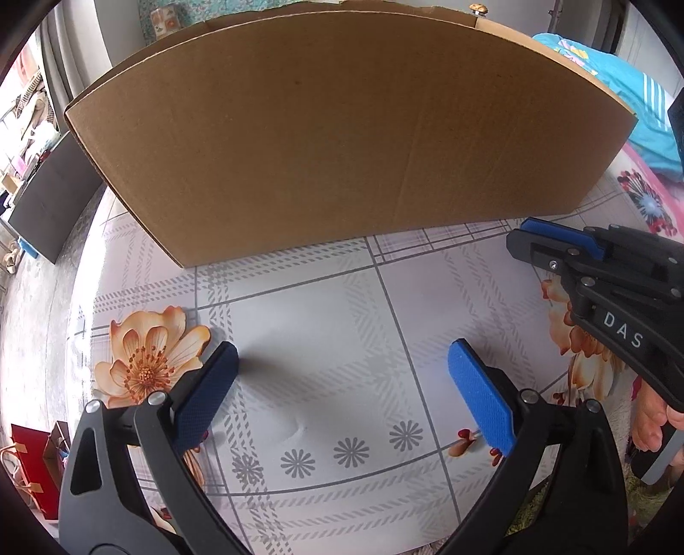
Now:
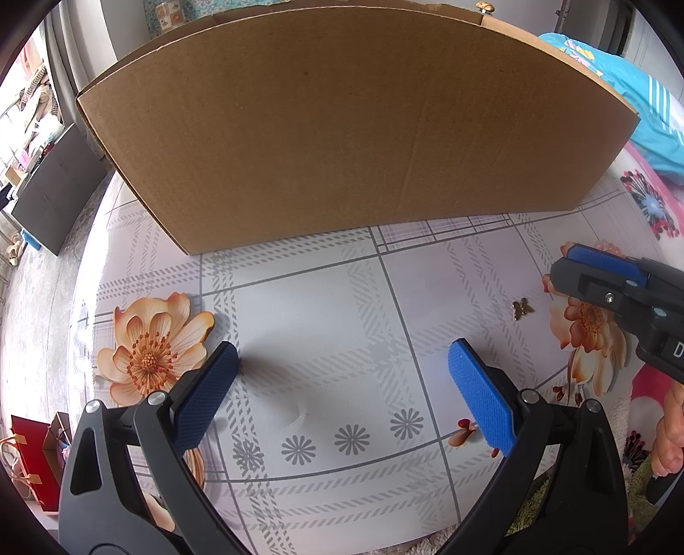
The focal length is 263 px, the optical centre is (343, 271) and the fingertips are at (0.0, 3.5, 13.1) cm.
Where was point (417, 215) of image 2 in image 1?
[414, 224]
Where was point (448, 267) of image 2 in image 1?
[446, 277]
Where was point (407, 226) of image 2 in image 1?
[403, 235]
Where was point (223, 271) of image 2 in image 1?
[218, 284]
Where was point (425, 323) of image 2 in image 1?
[422, 334]
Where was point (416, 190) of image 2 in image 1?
[412, 199]
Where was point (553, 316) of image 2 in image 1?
[552, 322]
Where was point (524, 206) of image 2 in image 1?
[522, 211]
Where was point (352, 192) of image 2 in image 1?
[343, 203]
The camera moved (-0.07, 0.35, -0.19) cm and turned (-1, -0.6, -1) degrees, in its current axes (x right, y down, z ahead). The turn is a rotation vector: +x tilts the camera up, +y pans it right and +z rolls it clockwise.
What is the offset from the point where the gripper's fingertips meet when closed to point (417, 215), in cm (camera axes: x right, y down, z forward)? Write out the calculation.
Match in image 1: (414, 224)
Lens distortion: small
With the camera's turn undone = (414, 224) rotated by (1, 0.6, 1) degrees = (418, 220)
Parallax in y = 220 − 215 = 5 px, too small to triangulate
Depth by eye ≈ 14.1 cm
Right of the camera ≈ 4.2 cm
Down from the camera ≈ -3.2 cm
From the fingertips = (right, down, depth) − fingertips = (4.2, -3.2, 14.1) − (0.0, 3.5, 13.1) = (4.2, -6.7, 1.0) cm
Between the fingers? no
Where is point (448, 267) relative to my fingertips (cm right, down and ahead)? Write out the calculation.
Match in image 1: (446, 277)
Lens distortion: small
With the camera's turn undone = (446, 277) rotated by (1, 0.6, 1) degrees = (449, 274)
Parallax in y = 274 − 267 = 7 px, too small to triangulate
Depth by eye ≈ 13.4 cm
Right of the camera ≈ 5.7 cm
Down from the camera ≈ -0.2 cm
From the fingertips = (right, down, depth) − fingertips = (5.7, -0.2, 13.4) − (0.0, 3.5, 13.1) = (5.7, -3.7, 0.3) cm
Between the fingers? no
